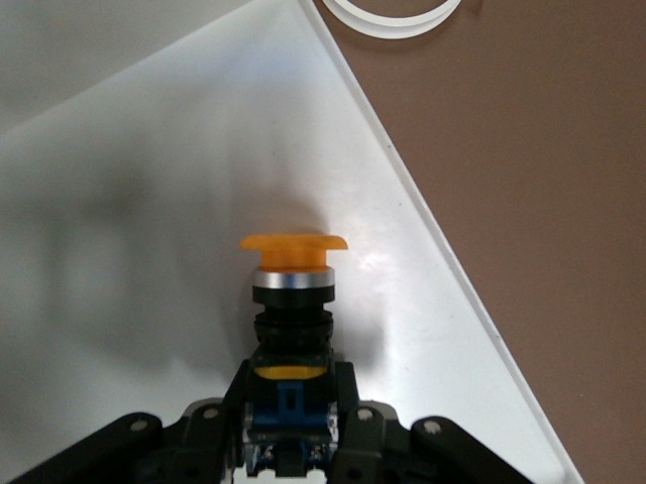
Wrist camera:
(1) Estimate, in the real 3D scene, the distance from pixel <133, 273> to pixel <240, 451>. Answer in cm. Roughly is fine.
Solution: 9 cm
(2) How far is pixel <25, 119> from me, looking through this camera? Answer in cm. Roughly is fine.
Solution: 16 cm
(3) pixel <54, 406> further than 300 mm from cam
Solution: no
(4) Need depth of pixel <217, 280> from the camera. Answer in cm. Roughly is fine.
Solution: 17 cm
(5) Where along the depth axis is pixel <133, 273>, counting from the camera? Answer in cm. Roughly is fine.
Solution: 17 cm
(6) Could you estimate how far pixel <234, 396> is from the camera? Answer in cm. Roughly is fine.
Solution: 13 cm
